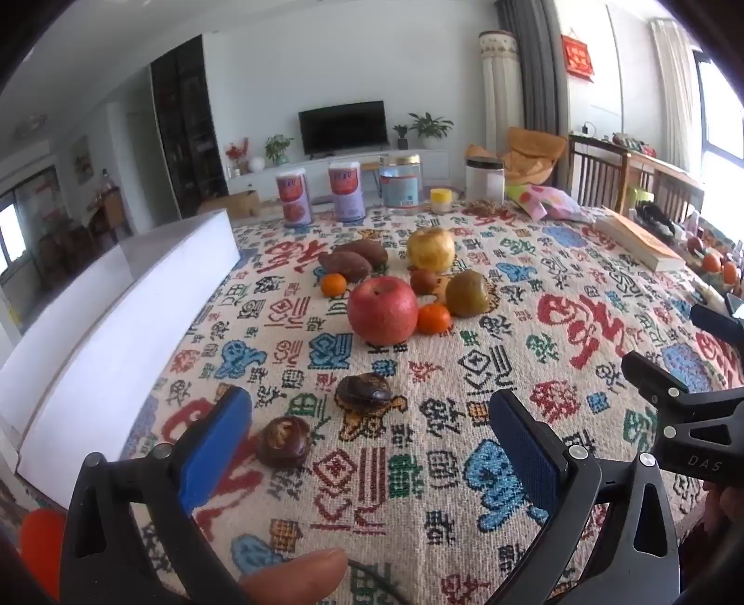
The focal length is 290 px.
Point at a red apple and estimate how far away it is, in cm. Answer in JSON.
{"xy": [383, 305], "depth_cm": 24.3}
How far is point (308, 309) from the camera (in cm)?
33.8
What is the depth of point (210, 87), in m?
2.011
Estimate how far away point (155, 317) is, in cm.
26.2
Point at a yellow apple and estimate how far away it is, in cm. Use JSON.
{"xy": [430, 246], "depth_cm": 34.3}
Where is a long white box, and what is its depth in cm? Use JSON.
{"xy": [151, 274], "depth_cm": 25.6}
